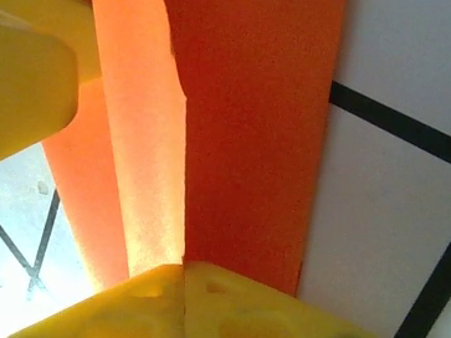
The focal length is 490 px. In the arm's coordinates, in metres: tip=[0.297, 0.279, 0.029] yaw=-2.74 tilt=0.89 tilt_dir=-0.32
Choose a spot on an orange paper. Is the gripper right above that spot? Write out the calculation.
Orange paper: at (260, 16)
Where the gripper would land: (240, 271)
Gap right in the picture: about 0.012 m
Gap up in the picture: about 0.053 m
Picture right, in the arm's axes = (cos(yaw), sin(yaw)) = (cos(-2.74), sin(-2.74)) = (-0.920, -0.391)
Picture up, in the arm's axes = (-sin(yaw), cos(yaw)) = (0.391, -0.920)
Move = gap right * picture right + gap up * picture up = 0.012 * (-0.920, -0.391) + 0.053 * (0.391, -0.920) = (0.010, -0.053) m
New position = tip + move = (0.297, 0.279) + (0.010, -0.053) = (0.307, 0.226) m
Distance to move = sqrt(0.010^2 + (-0.053)^2) = 0.054 m
Lined up (within 0.02 m)? 0.054 >= 0.02, so no
